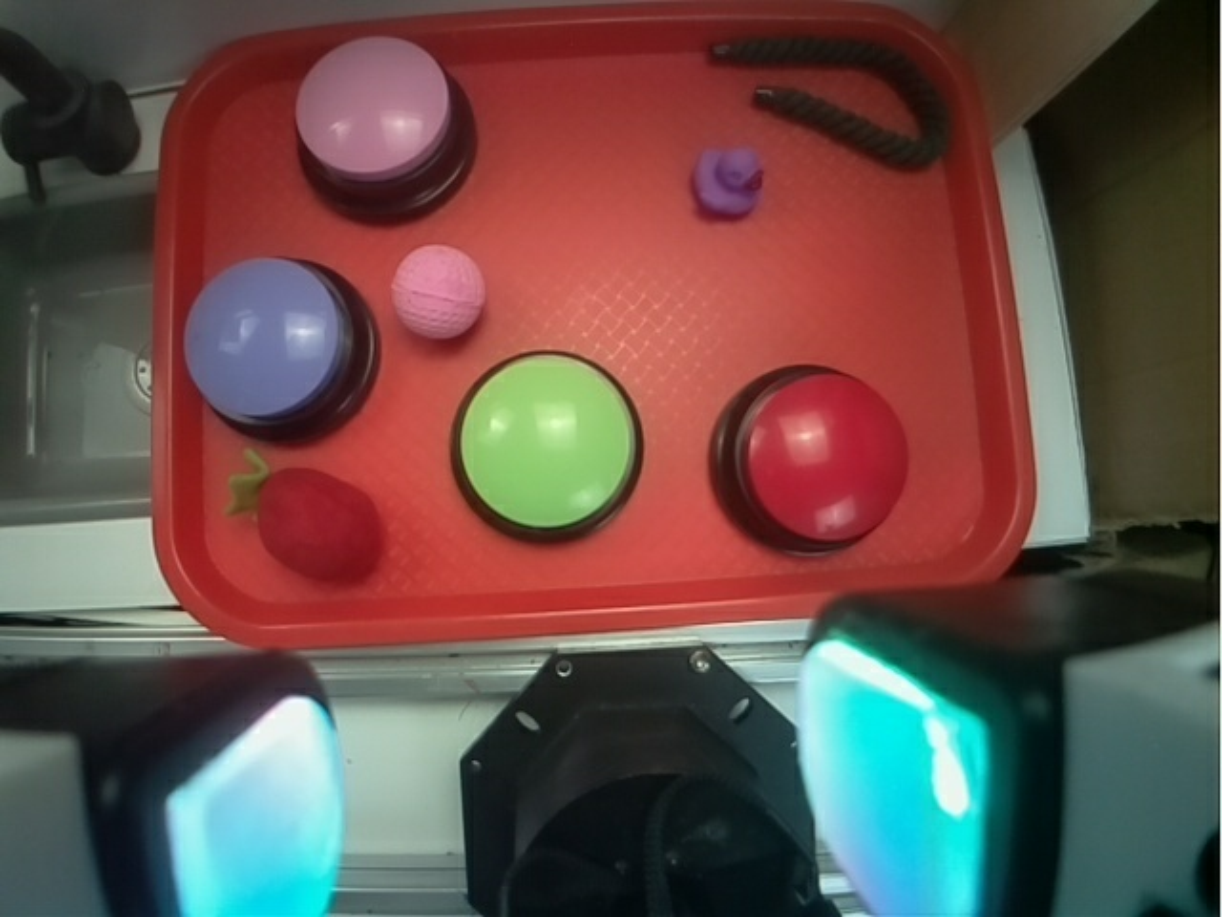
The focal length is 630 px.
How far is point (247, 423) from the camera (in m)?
0.30
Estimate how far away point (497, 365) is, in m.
0.30
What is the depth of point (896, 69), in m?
0.31
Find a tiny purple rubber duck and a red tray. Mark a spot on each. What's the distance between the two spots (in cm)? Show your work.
Tiny purple rubber duck: at (728, 182), depth ≈ 29.0 cm
Red tray: at (631, 289), depth ≈ 30.5 cm
Gap across the image ≈ 6.5 cm
Depth gap = 30.5 - 29.0 = 1.5 cm
Distance = √(gap across the image² + depth gap²) = √(6.5² + 1.5²) = 6.7 cm
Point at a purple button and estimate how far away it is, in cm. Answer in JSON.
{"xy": [277, 341], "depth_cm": 27.9}
